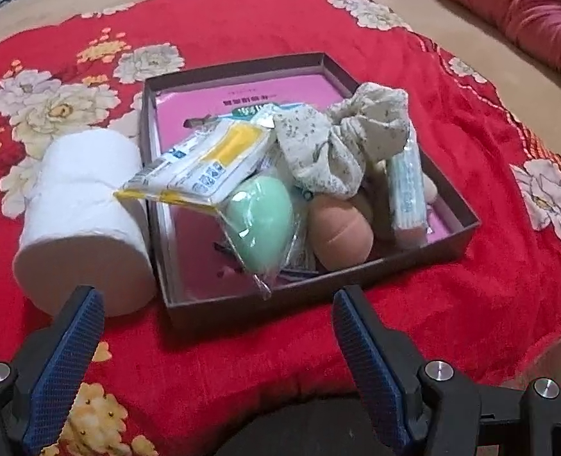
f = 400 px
As far as I can tell, point column 256, row 171 is 25cm from the camera.
The distance from point column 256, row 171 to point column 230, row 276 is 7cm.
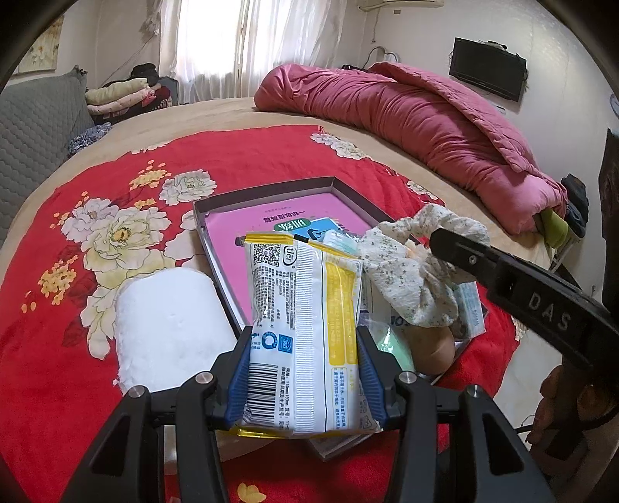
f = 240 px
As far as I can tell, point column 294, row 469 is 12cm from the camera.
The distance from point column 294, row 469 to point column 235, row 76 is 299cm.
